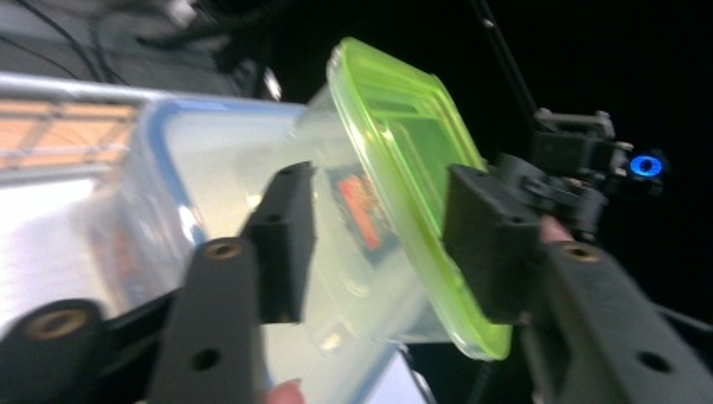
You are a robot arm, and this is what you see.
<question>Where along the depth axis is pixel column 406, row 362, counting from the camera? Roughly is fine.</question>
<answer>669 millimeters</answer>
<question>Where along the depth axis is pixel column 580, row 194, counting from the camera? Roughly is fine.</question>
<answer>254 millimeters</answer>
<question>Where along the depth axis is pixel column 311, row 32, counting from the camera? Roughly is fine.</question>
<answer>1363 millimeters</answer>
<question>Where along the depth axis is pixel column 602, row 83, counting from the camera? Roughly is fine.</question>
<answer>1088 millimeters</answer>
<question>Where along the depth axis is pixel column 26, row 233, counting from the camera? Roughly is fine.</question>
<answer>284 millimeters</answer>
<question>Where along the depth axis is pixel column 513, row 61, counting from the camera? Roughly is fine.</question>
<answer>1200 millimeters</answer>
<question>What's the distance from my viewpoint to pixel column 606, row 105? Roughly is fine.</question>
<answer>1091 millimeters</answer>
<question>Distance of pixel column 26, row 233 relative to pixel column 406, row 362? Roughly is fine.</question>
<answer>586 millimeters</answer>
